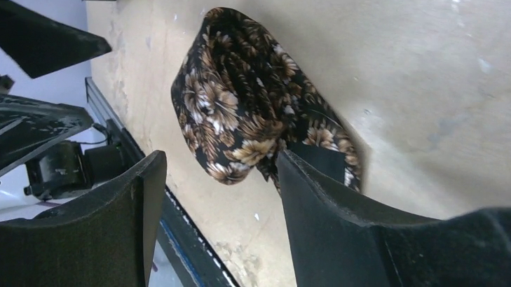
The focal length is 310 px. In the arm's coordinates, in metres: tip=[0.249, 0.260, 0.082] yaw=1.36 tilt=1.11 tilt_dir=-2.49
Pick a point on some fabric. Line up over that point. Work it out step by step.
Fabric: pixel (251, 108)
Where the gripper would land: (269, 143)
Gap right in the image ~ -0.003 m
Gap up in the image ~ 0.021 m
Image right, in the arm's axes = (cos(yaw), sin(yaw)) = (cos(1.36), sin(1.36)) = (0.209, 0.978)
Image up, in the arm's axes = (-sin(yaw), cos(yaw)) = (-0.978, 0.209)
Move = gap right * image right + gap up * image up = -0.003 * (0.209, 0.978) + 0.021 * (-0.978, 0.209) = (-0.021, 0.001) m
New position = tip + move = (0.249, 0.260) + (-0.021, 0.001) = (0.228, 0.261) m
Distance to move = sqrt((-0.021)**2 + 0.001**2) = 0.021 m
Lined up already (within 0.02 m)? 0.021 >= 0.02, so no
